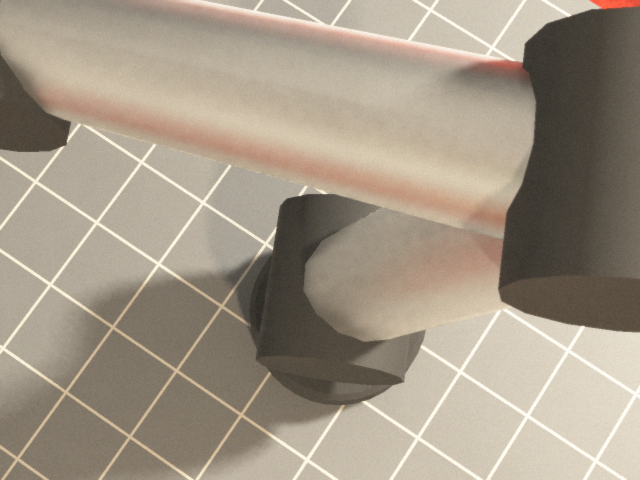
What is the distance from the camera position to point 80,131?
863 mm

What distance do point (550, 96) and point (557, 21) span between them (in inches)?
1.20

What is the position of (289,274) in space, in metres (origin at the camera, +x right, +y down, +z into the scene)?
(-0.019, 0.021, 0.706)

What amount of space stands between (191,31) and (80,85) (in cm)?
6.6

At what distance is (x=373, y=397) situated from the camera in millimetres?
811

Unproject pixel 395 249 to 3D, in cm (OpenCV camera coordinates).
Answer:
(3.7, 0.5, 57.1)

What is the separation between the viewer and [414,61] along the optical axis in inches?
18.52

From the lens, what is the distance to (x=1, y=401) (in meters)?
0.814

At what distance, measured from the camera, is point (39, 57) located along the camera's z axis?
21.83 inches

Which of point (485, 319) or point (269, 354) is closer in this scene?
point (269, 354)

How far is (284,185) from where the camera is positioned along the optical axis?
0.854 m

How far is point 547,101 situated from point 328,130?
9.3 cm

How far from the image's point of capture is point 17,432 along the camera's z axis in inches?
31.83

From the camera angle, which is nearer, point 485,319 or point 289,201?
point 289,201

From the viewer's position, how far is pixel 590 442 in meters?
0.810

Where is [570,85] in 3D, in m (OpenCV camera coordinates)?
(0.092, -0.057, 0.425)

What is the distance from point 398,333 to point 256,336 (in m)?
0.169

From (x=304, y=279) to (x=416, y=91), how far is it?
255mm

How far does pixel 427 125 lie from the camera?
0.454 meters

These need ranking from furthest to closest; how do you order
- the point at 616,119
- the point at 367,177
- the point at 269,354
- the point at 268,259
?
the point at 268,259
the point at 269,354
the point at 367,177
the point at 616,119

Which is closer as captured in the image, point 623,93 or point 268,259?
point 623,93

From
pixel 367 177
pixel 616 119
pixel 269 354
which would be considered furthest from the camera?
pixel 269 354

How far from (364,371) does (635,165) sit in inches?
12.93
